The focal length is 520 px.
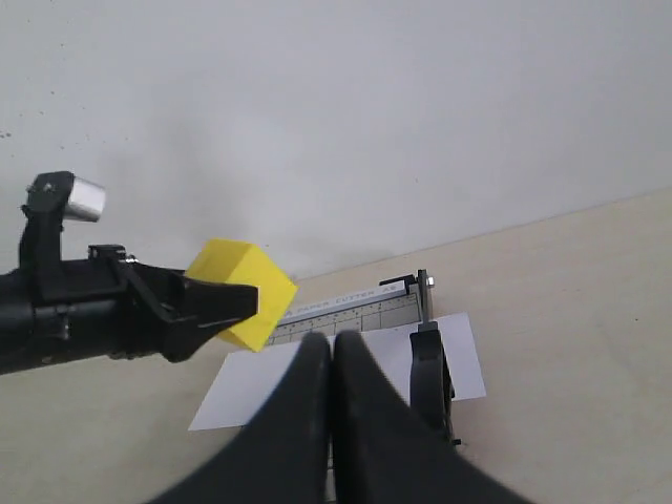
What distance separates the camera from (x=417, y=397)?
28.7cm

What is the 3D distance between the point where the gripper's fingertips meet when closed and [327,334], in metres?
0.43

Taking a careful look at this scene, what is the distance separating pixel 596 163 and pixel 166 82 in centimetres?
53.5

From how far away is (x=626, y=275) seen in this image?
0.53 m

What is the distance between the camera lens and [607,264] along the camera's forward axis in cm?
55.5

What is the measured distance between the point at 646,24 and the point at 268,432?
64.6cm

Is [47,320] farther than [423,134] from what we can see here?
No

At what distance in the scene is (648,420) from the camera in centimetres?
38.3

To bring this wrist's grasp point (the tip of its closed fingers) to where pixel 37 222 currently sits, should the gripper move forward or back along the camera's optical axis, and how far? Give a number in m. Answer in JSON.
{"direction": "forward", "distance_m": 0.175}

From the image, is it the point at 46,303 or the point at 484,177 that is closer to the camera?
the point at 46,303

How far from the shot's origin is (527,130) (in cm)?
62.6

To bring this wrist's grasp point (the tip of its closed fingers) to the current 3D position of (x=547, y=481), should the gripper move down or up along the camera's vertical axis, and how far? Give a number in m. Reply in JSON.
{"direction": "down", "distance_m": 0.145}

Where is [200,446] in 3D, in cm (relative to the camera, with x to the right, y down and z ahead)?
(-13.3, 21.5, 51.8)

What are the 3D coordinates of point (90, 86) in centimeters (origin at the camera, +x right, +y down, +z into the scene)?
(-30.0, -17.7, 64.4)

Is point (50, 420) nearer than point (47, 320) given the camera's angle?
No

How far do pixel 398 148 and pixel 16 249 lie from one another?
577 millimetres

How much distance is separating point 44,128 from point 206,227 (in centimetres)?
23.8

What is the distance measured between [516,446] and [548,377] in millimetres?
77

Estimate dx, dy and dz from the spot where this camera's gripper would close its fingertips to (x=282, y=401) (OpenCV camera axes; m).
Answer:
(-0.008, -0.004, -0.035)

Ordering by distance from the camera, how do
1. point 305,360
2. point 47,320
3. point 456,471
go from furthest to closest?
point 47,320 > point 305,360 > point 456,471

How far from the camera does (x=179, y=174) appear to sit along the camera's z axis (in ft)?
2.27

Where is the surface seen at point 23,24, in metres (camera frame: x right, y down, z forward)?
(-0.366, -0.242, 0.615)

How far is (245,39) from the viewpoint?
60.2 centimetres

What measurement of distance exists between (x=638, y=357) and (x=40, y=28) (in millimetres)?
715

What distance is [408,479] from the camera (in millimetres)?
64

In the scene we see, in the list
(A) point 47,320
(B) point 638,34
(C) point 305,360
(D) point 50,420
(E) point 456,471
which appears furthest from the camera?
(D) point 50,420

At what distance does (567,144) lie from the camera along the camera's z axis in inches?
24.80
